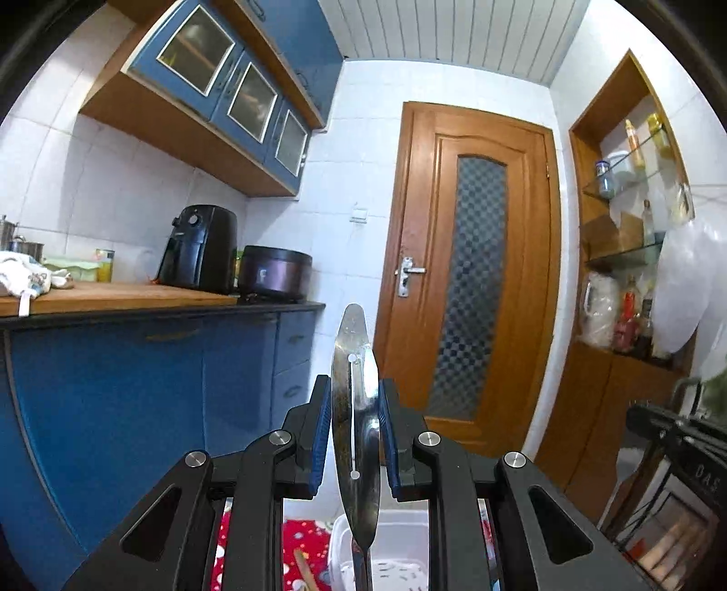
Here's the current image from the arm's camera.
**Who is nearer to the camera, the shiny metal spatula seen at 356,409 or the white tub seen at 400,541?**
I'd say the shiny metal spatula.

**Report the depth value at the point at 341,277.**
Depth: 132.4 cm.

**distance camera the point at 185,305**
49.4 cm, roughly.

**Estimate how far from the lens the point at 476,182 is.**
116.7 cm from the camera.

**Checking: how far is the white tub seen at 400,541 from the shiny metal spatula seen at 356,409?**
roughly 25.7 cm

**What depth does the camera see the point at 290,106 at?**
Somewhere near 103.0 cm.

